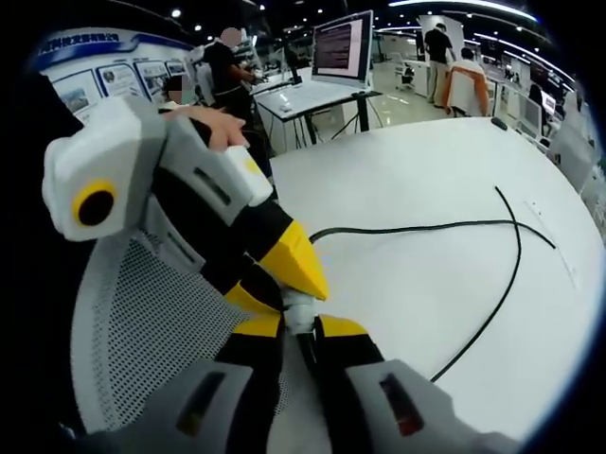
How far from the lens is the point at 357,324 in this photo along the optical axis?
0.091m

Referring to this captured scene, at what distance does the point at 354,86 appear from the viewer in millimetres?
440

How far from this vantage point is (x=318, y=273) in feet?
0.360

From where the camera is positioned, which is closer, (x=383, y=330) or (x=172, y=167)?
(x=172, y=167)

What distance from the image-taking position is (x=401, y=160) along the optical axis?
0.428 meters

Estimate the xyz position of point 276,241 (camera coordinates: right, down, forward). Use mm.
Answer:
(-13, 6, 95)

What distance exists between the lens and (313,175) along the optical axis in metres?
0.456

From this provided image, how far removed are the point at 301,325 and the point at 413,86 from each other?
16.407ft

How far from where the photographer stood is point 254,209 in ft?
0.306

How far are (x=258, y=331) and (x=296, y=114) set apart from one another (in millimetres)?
444

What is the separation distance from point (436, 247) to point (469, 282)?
0.267 feet

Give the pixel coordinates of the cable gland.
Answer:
(298,310)

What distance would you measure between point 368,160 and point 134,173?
47.4cm

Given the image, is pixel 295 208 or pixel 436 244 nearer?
pixel 436 244

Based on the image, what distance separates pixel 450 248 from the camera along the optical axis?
0.260 metres

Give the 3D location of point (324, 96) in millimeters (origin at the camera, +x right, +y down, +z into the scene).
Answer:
(56, -355, 445)

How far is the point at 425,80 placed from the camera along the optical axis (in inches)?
101.14
